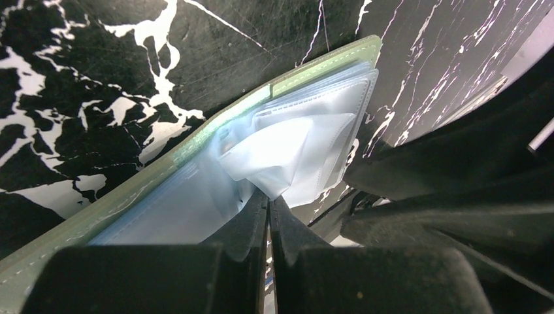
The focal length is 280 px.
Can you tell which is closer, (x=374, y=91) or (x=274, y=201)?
(x=274, y=201)

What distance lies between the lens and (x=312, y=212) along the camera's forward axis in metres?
0.26

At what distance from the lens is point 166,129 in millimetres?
87

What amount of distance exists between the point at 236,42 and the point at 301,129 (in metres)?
0.05

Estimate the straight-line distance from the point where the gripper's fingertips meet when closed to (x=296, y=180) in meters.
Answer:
0.02

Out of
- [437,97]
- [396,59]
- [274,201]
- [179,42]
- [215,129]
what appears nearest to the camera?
[179,42]

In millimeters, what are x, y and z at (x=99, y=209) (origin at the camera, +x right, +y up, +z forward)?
(-51, -15, 83)

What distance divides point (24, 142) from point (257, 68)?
0.07m

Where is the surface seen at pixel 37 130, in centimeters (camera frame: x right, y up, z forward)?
(-5.3, 0.7, 6.3)

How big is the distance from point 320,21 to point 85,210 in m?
0.10

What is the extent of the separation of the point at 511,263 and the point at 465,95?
330mm

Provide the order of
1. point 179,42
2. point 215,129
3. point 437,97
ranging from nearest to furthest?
1. point 179,42
2. point 215,129
3. point 437,97

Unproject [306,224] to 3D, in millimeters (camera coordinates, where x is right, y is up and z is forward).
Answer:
(34, -63, 273)

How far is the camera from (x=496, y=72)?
40.3 centimetres

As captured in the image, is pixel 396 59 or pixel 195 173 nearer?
pixel 195 173

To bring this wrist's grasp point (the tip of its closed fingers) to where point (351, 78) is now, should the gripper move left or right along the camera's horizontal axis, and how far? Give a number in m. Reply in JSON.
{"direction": "right", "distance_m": 0.036}

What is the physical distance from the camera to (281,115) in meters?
0.11

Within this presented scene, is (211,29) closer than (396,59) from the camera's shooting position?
Yes

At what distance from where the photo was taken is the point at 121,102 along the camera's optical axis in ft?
0.23

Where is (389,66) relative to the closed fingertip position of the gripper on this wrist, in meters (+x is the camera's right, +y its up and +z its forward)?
(0.069, 0.071, 0.011)

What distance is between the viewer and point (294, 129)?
0.12 m

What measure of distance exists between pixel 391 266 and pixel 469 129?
144mm

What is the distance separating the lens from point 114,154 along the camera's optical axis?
0.08 metres

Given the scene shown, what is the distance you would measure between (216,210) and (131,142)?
4.7cm

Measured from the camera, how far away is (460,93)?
1.110 ft

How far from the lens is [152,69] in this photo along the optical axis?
0.234 feet

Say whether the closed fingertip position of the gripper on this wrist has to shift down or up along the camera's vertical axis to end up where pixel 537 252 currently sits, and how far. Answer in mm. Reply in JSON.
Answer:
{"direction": "down", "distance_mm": 18}
